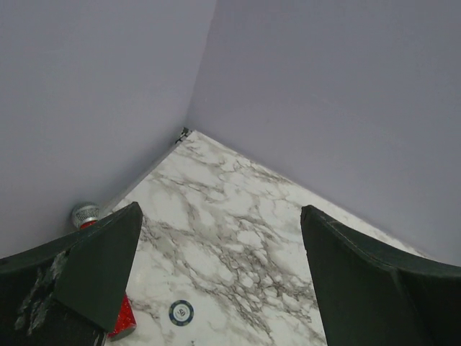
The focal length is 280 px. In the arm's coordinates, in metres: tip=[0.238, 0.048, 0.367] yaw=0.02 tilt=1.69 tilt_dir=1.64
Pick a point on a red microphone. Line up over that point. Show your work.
Red microphone: at (85, 213)
Spot straight below the gripper: below the picture
Error right in the picture ≈ -0.147 m
Error up in the picture ≈ 0.207 m
Picture right, in the arm's axes = (cos(yaw), sin(yaw)) = (cos(0.02), sin(0.02)) = (1.000, 0.020)
Picture up, in the arm's axes = (-sin(yaw), cos(yaw)) = (-0.020, 1.000)
Move = error right × picture right + error up × picture up = -0.147 × (1.000, 0.020) + 0.207 × (-0.020, 1.000) = (-0.151, 0.204) m
Goal = tip + move = (0.238, 0.048) + (-0.151, 0.204) = (0.087, 0.252) m
Distance to move = √((-0.151)² + 0.204²) = 0.254 m
Already lined up (within 0.02 m)? 0.254 ≥ 0.02, so no
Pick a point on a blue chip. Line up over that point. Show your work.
Blue chip: at (181, 310)
Spot straight below the gripper: below the picture
Error right in the picture ≈ 0.043 m
Error up in the picture ≈ 0.089 m
Picture right, in the arm's axes = (cos(yaw), sin(yaw)) = (cos(0.02), sin(0.02)) = (1.000, 0.020)
Picture up, in the arm's axes = (-sin(yaw), cos(yaw)) = (-0.020, 1.000)
Move = error right × picture right + error up × picture up = 0.043 × (1.000, 0.020) + 0.089 × (-0.020, 1.000) = (0.041, 0.090) m
Goal = tip + move = (0.238, 0.048) + (0.041, 0.090) = (0.279, 0.138) m
Distance to move = √(0.041² + 0.090²) = 0.099 m
Already lined up (within 0.02 m)? 0.099 ≥ 0.02, so no
